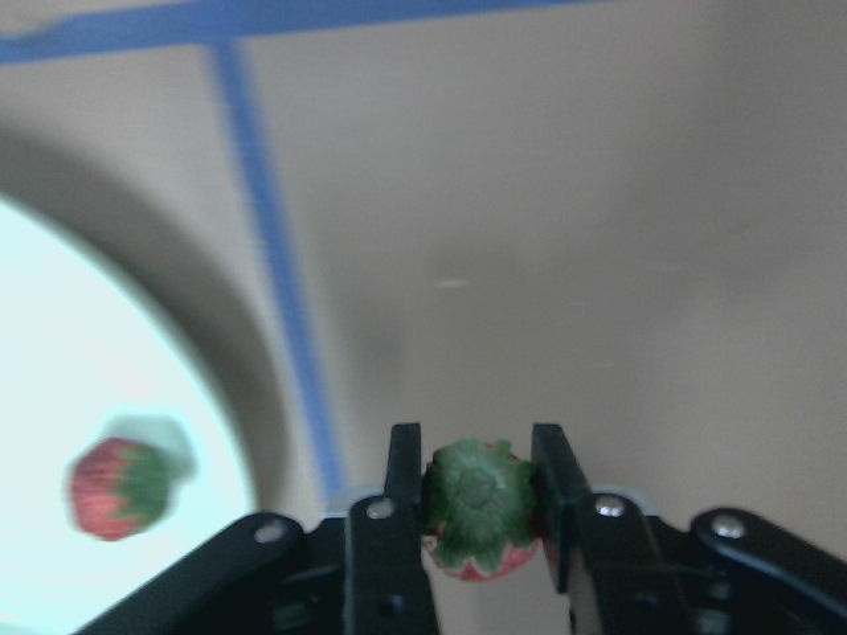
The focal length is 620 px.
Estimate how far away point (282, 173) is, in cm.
16.9
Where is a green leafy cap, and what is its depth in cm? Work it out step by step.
Position in the image: (479, 509)
Opposite edges: (478, 563), (482, 442)
Size in the image = √((482 − 478)² + (563 − 442)²) = 121 px
Real size ≈ 2.6 cm
Depth = focal length × real size / size in the image = 620 × 2.6 / 121 = 13.3 cm
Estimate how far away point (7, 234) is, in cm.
17.3
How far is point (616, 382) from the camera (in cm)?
18.6
